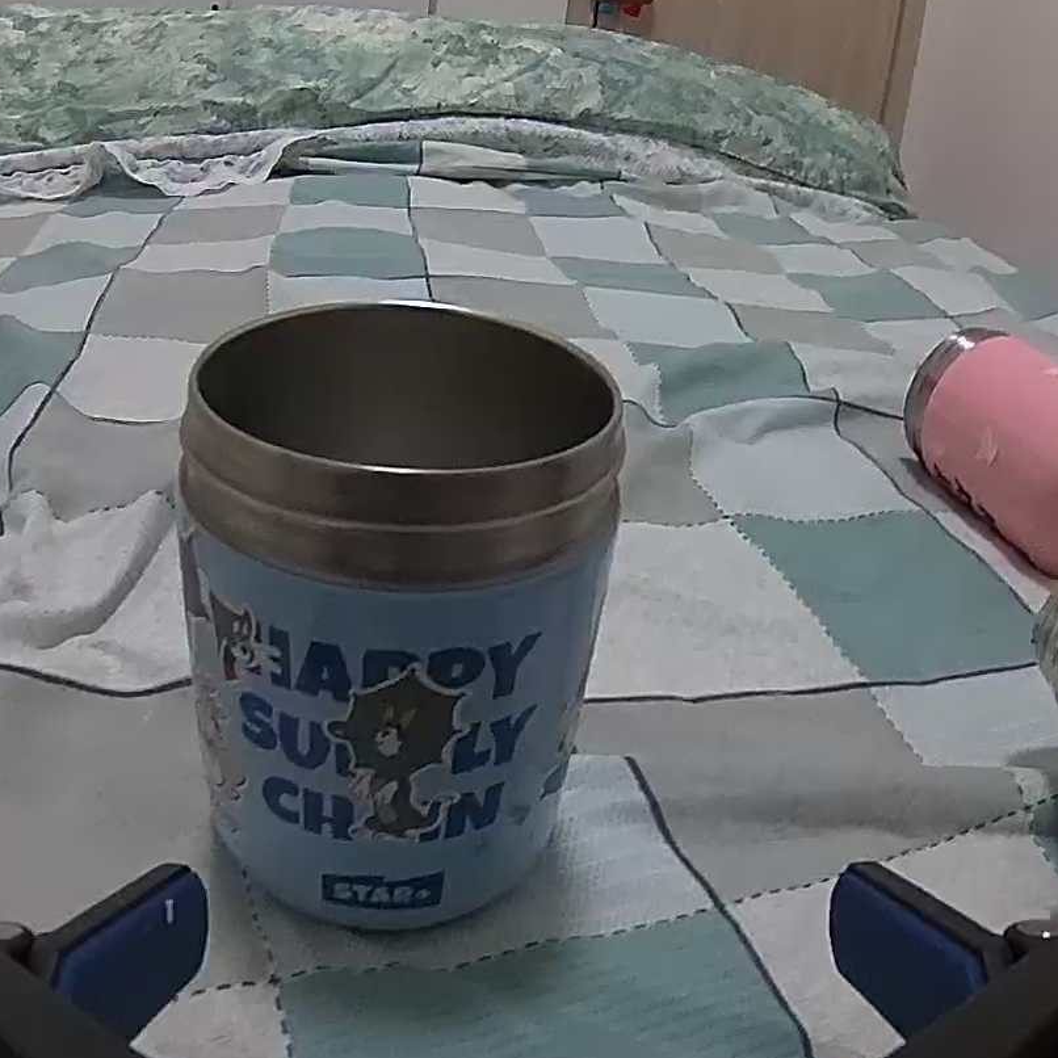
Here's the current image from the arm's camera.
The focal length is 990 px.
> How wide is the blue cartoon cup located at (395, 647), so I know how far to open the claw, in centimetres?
7.4 cm.
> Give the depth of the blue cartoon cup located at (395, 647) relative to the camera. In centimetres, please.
15.4 cm.
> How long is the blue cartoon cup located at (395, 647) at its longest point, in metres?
0.130 m.
